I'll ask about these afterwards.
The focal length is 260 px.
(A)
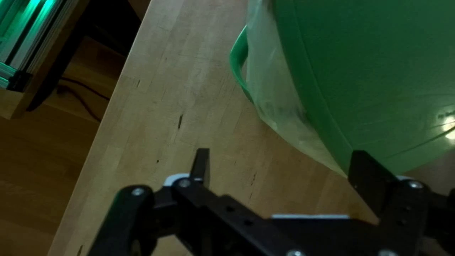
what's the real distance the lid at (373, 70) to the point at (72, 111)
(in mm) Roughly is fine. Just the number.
1342

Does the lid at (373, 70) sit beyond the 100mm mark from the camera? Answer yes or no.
Yes

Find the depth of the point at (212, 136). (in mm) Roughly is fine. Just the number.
390

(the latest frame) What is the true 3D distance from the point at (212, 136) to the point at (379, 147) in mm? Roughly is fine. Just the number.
244

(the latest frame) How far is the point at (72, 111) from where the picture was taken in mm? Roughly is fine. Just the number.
1224

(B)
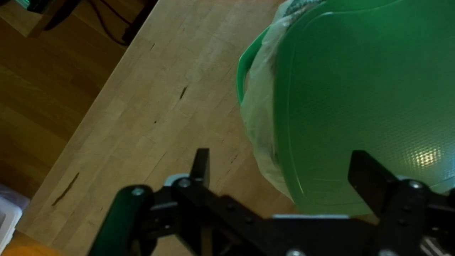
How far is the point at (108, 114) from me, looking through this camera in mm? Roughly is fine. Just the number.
419

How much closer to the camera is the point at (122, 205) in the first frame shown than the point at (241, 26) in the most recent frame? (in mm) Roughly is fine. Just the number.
294

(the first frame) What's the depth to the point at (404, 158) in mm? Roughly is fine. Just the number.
190

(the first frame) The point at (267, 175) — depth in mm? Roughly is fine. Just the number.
399

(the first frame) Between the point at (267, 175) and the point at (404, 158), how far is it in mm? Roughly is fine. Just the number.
226

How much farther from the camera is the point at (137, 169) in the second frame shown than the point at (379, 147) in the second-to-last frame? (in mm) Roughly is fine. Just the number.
262

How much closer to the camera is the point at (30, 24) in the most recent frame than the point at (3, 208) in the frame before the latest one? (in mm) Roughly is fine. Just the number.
725

